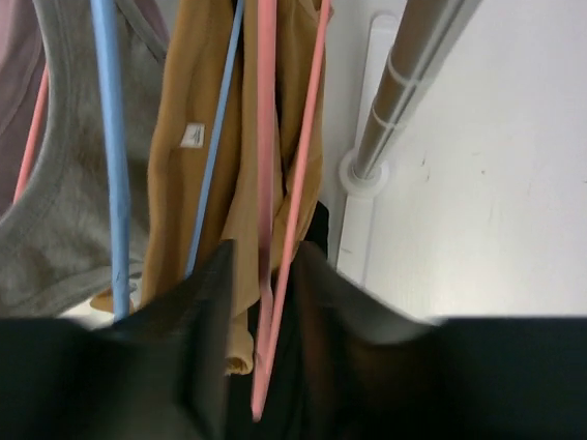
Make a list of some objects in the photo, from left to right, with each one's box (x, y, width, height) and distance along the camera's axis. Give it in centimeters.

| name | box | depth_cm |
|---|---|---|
| pink clothes hanger | [13, 64, 36, 139] | 18.5 |
| black garment | [226, 203, 103, 237] | 42.8 |

